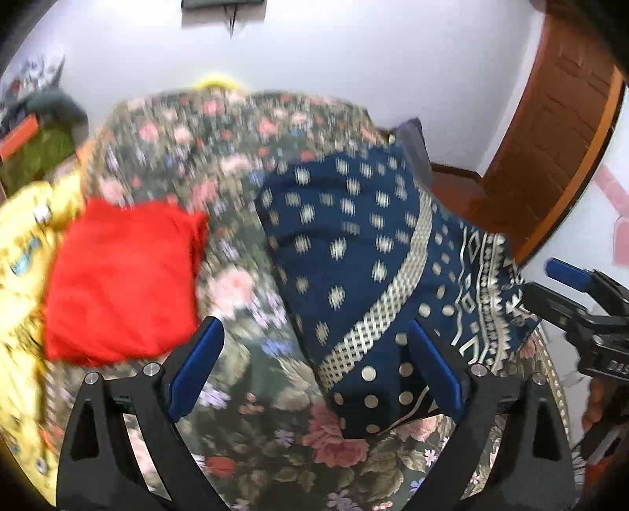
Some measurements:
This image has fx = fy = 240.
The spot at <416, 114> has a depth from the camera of 126.2 centimeters.
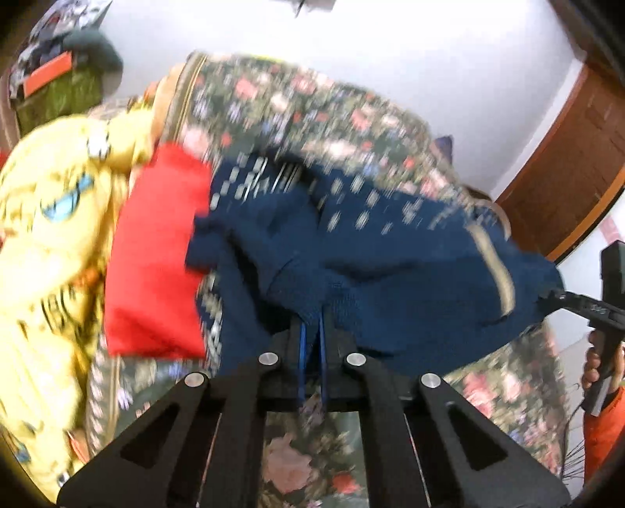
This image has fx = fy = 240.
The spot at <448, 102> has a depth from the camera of 109.1 centimeters.
